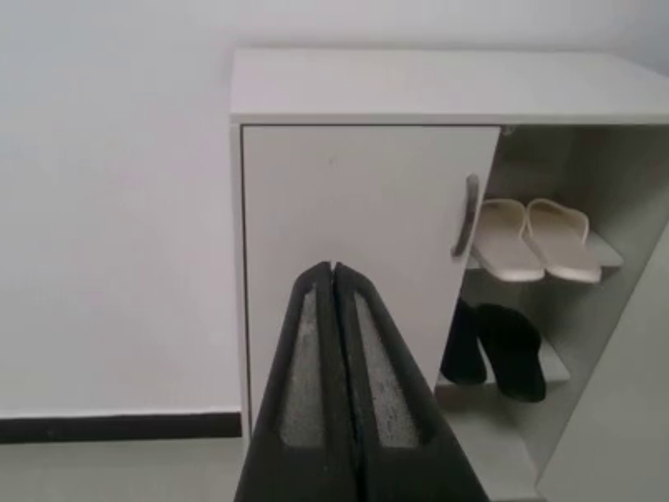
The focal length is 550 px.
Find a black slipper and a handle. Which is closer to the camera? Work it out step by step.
Black slipper: at (509, 333), depth ≈ 78.1 cm
Handle: at (472, 199), depth ≈ 48.3 cm
Depths: 48.3 < 78.1
Closer: handle
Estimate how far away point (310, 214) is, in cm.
48.2
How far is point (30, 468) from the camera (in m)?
0.967
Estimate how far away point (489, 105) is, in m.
0.453
